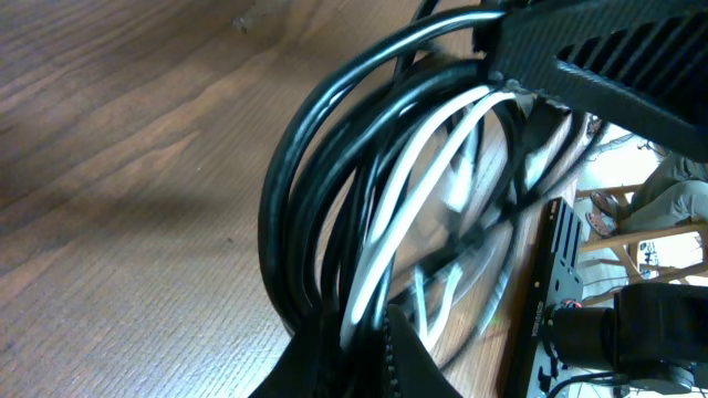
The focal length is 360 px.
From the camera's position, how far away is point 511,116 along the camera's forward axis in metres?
0.120

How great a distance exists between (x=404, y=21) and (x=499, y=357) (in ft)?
1.342

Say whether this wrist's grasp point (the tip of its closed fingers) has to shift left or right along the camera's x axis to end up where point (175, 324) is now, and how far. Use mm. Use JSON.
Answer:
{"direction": "left", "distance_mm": 114}

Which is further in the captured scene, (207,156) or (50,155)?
(207,156)

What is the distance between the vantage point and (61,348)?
194 millimetres

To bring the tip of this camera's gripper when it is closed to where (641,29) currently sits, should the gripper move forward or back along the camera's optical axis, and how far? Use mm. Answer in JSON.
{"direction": "back", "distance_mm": 20}

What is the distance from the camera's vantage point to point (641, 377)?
0.307 metres

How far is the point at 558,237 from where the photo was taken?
48.4cm

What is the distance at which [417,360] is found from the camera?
0.065 meters

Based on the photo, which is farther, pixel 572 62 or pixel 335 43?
pixel 335 43

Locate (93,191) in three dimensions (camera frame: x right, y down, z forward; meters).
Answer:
(-0.163, -0.005, 0.220)

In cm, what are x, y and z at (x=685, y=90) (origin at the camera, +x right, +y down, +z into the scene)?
(7.9, -2.6, 8.6)

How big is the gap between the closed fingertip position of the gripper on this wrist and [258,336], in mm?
183

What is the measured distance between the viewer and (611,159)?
2321 mm

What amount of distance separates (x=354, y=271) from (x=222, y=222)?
19.8cm

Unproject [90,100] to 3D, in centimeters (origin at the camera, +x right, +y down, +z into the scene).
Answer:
(-17.3, -6.5, 23.1)

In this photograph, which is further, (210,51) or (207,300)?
(210,51)

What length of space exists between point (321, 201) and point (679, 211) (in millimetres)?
1997

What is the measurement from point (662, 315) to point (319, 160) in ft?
1.194

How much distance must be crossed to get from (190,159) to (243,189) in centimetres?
4.3

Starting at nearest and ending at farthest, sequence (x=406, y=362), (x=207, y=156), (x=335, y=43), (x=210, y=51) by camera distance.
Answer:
(x=406, y=362), (x=207, y=156), (x=210, y=51), (x=335, y=43)

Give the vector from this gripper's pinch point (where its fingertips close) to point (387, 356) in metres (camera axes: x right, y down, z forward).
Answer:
(0.007, -0.003, -0.025)

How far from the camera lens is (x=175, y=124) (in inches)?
10.14

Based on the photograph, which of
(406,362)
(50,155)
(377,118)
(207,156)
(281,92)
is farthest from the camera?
(281,92)

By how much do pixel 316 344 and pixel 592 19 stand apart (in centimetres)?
8.7

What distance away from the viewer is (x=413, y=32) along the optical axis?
8.3 centimetres

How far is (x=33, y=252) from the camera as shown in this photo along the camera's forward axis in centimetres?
19.7
